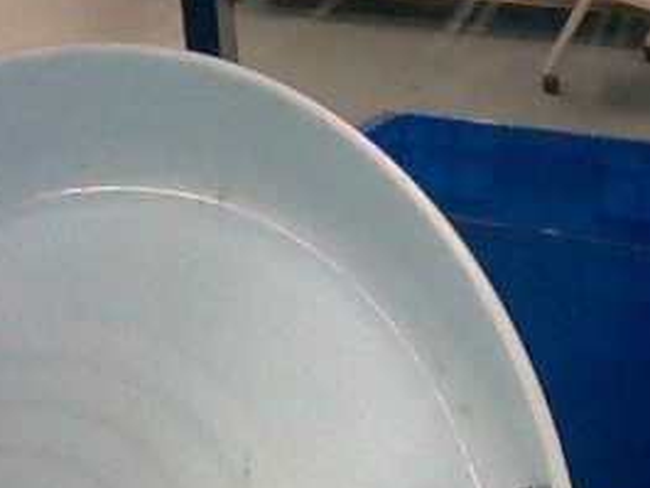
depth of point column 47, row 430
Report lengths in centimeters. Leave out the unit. 14.2
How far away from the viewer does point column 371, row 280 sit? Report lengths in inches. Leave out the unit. 4.7
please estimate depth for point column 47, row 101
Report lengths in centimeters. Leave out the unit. 14.3
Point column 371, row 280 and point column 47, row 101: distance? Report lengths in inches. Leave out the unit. 2.1
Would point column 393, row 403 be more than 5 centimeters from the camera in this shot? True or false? True
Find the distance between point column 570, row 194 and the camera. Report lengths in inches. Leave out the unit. 38.2
